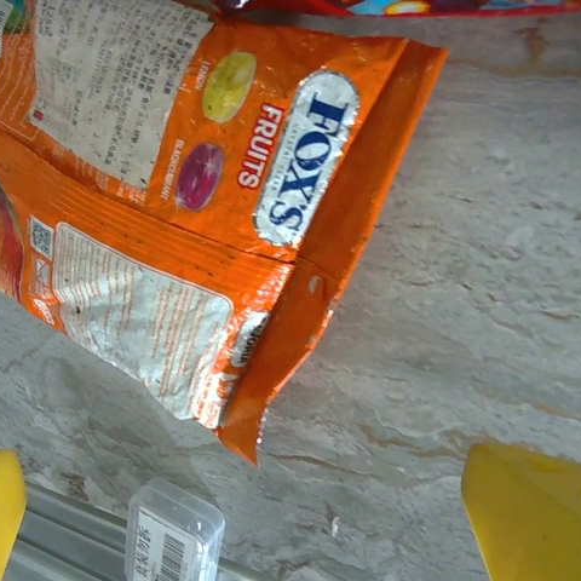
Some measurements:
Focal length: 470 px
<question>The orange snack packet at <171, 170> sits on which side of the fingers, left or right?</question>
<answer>Pretty sure it's left.</answer>
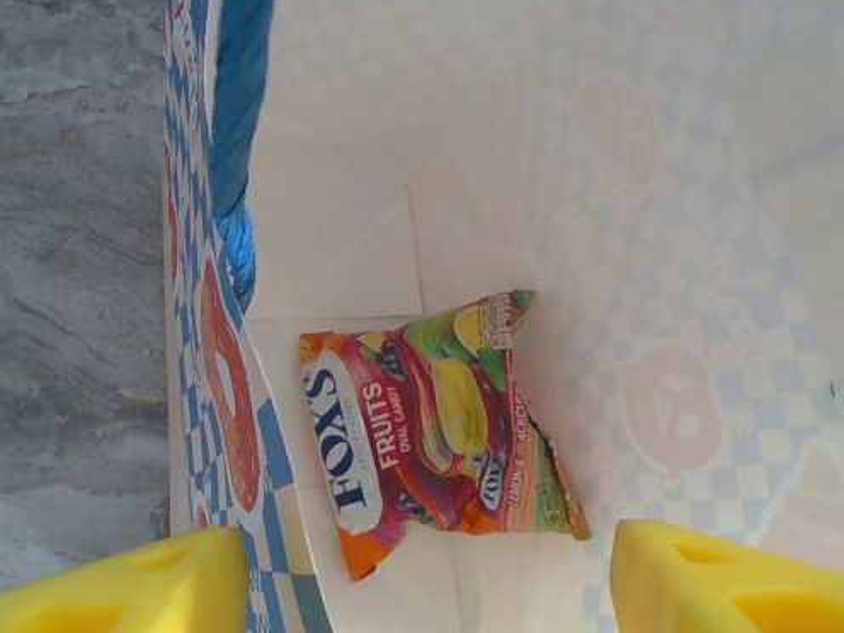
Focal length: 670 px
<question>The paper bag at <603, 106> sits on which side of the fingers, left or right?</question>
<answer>Pretty sure it's right.</answer>
